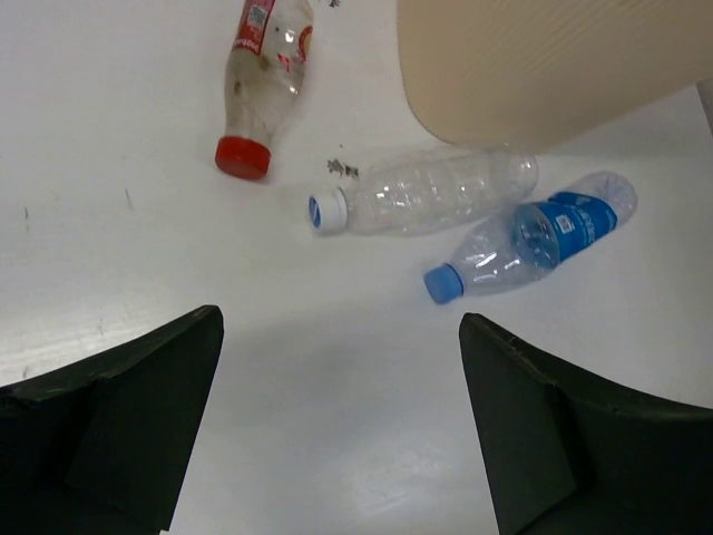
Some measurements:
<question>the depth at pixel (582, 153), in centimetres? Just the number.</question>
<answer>50.4</answer>
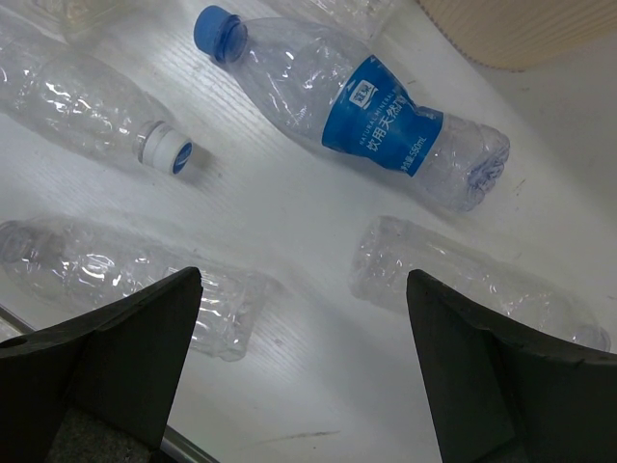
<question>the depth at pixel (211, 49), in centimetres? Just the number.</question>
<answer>25.4</answer>
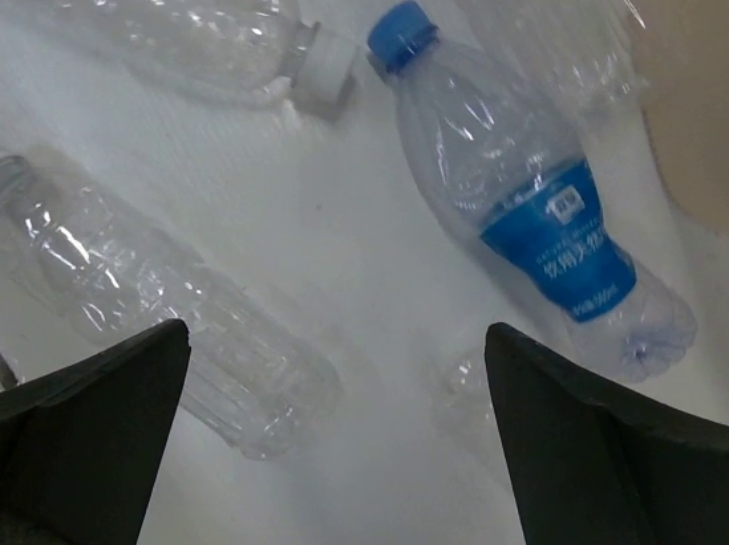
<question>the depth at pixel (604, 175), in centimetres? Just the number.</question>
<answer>30.5</answer>
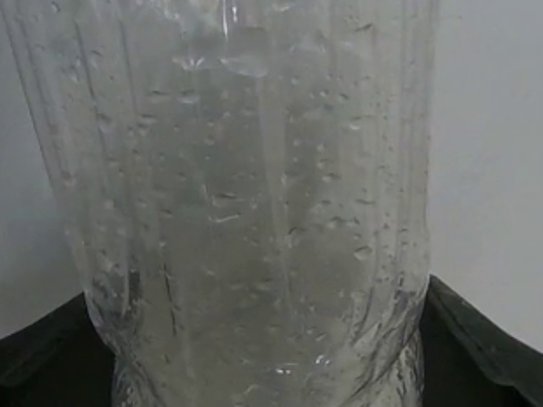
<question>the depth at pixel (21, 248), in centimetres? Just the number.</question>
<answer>14.5</answer>
